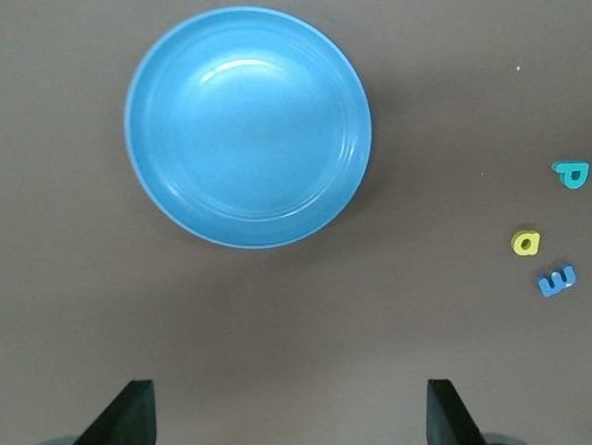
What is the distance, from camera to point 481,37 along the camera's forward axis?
1.218ft

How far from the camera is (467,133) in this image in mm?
401

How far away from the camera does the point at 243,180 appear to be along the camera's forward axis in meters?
0.407

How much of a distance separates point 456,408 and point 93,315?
0.420 meters

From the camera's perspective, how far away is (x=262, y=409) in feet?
1.687

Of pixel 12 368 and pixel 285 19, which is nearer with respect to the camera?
pixel 285 19

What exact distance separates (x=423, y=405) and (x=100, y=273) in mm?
372

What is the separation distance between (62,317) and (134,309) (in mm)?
71

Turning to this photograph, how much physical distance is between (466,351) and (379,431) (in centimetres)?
14.0

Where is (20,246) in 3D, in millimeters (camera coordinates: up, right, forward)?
(-22, -253, 437)

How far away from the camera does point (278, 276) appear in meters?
0.452

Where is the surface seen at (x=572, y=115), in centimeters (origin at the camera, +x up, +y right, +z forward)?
(9.6, 24.7, 39.6)

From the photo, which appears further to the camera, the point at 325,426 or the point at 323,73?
the point at 325,426

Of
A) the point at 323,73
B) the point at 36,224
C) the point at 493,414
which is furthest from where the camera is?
the point at 493,414

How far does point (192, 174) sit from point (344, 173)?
5.18 inches

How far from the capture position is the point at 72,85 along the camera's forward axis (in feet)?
1.260

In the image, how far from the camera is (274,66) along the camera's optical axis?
370mm

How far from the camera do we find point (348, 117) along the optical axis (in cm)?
38.0

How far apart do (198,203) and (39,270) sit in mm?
171

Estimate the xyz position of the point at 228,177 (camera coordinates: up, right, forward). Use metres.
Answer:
(0.040, -0.059, 0.406)

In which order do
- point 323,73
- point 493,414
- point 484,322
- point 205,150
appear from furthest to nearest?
point 493,414 → point 484,322 → point 205,150 → point 323,73

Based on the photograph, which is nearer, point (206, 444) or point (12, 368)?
point (12, 368)

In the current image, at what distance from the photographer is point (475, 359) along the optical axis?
49.4 cm
